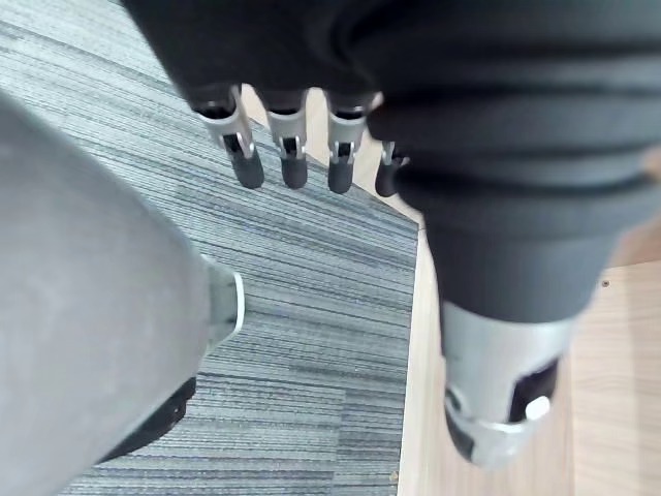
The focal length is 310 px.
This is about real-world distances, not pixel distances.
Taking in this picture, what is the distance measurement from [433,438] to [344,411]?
0.142 meters

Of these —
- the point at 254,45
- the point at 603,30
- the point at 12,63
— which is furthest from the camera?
the point at 12,63

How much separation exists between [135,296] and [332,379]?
468 mm

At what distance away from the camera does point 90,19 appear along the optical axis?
0.463 metres

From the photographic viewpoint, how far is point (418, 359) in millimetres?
544

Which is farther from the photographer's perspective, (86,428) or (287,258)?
(287,258)

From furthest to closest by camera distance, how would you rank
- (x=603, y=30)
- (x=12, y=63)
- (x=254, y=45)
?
(x=12, y=63)
(x=254, y=45)
(x=603, y=30)

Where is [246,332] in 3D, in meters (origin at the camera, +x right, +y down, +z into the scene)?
(-0.137, 0.111, 0.459)

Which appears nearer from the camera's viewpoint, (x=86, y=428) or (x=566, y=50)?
(x=566, y=50)

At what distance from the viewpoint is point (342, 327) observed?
522 millimetres

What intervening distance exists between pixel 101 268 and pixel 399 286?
550mm

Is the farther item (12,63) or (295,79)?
(12,63)

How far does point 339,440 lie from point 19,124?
0.532 m

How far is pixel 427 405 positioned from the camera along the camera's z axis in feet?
1.659

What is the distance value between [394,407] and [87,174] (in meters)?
0.562

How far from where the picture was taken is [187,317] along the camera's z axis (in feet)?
0.309

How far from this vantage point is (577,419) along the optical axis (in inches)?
22.84

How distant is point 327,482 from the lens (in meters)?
0.465

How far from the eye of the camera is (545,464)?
0.554m

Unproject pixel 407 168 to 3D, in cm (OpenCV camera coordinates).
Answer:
(1.1, -1.4, 4.8)

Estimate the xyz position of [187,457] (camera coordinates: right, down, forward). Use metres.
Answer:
(-0.195, 0.258, 0.401)

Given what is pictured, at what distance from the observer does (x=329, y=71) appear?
0.201 feet

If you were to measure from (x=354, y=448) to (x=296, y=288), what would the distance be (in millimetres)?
268
